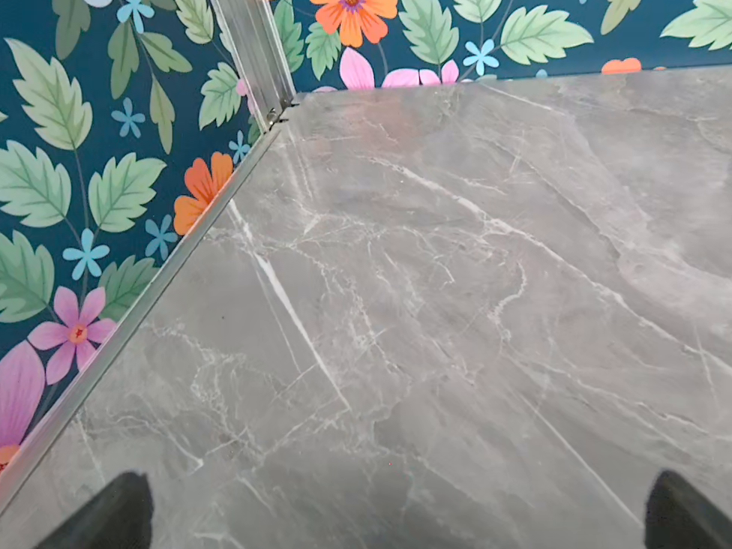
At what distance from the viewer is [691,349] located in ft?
0.72

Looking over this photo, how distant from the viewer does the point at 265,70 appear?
0.50 metres

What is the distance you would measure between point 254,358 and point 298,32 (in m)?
0.33

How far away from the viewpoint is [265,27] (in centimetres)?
48.9

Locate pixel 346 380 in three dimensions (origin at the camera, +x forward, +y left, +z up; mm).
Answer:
(258, 9, -48)

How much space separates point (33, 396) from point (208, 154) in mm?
209

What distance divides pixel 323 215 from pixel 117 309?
15.7 cm

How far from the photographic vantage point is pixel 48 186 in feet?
1.08

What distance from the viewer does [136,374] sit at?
11.96 inches

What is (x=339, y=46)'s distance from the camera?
0.48 meters

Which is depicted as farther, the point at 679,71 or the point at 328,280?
the point at 679,71

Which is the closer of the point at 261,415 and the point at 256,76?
the point at 261,415

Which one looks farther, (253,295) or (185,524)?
(253,295)

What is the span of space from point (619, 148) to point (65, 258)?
37.6cm

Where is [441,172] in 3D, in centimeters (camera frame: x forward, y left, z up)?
(36.2, -5.6, 7.1)

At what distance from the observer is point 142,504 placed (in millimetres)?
96

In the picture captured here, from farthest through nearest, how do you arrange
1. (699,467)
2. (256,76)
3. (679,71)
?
(256,76) > (679,71) > (699,467)

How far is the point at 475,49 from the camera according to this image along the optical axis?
442 millimetres

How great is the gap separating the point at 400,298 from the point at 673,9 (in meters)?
0.33

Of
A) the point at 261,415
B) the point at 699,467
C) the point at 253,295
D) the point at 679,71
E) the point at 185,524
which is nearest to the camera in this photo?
the point at 699,467

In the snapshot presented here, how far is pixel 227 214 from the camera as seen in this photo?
40.0 cm

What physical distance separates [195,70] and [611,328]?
0.37 meters

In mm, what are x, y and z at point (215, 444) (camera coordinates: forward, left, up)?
(254, 69, -73)
